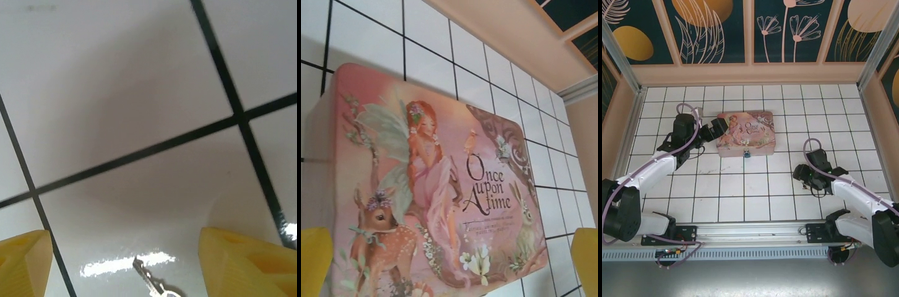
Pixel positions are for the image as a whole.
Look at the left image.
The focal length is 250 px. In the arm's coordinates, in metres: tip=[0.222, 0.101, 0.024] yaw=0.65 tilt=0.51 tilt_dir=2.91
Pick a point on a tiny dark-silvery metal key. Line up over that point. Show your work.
Tiny dark-silvery metal key: pixel (151, 283)
Spot straight below the gripper: (136, 226)
Offset right in the picture: about 0.006 m
Offset up in the picture: about -0.026 m
Picture right, in the arm's axes = (cos(yaw), sin(yaw)) = (cos(0.65), sin(0.65)) = (0.796, 0.605)
Picture up, in the arm's axes = (-sin(yaw), cos(yaw)) = (-0.605, 0.796)
Move = offset right * picture right + offset up * picture up = 0.006 * (0.796, 0.605) + (-0.026) * (-0.605, 0.796) = (0.021, -0.017) m
Target = tip + move = (0.222, 0.101) + (0.021, -0.017) = (0.243, 0.084) m
Length of the move = sqrt(0.021^2 + (-0.017)^2) = 0.027 m
Lined up before moving (within 0.02 m)? 0.027 >= 0.02, so no
